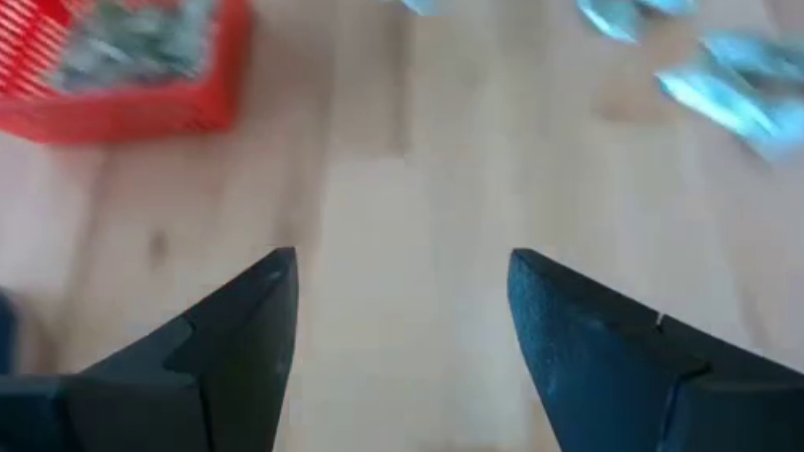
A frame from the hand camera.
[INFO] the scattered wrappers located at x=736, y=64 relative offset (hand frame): Right by 0.161 meters, up by 0.026 meters and forward by 0.141 meters
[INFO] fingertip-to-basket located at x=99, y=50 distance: 0.257 meters
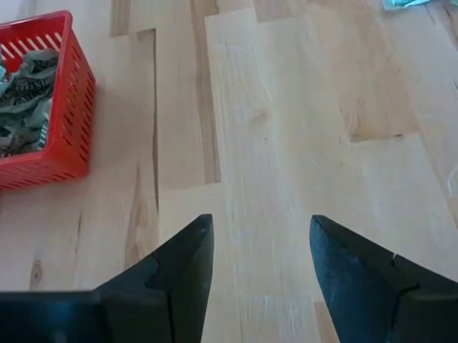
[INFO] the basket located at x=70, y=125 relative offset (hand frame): Left by 0.115 meters, up by 0.018 meters and forward by 0.097 meters
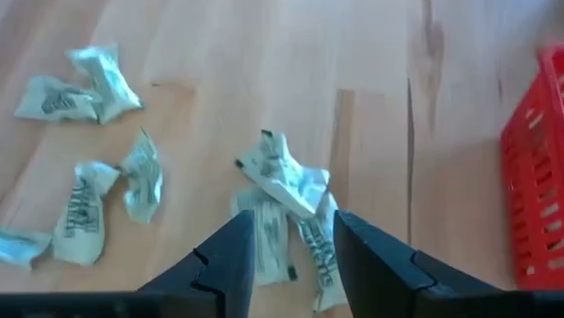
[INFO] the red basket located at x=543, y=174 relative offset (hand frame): Right by 0.104 meters, up by 0.007 meters and forward by 0.032 meters
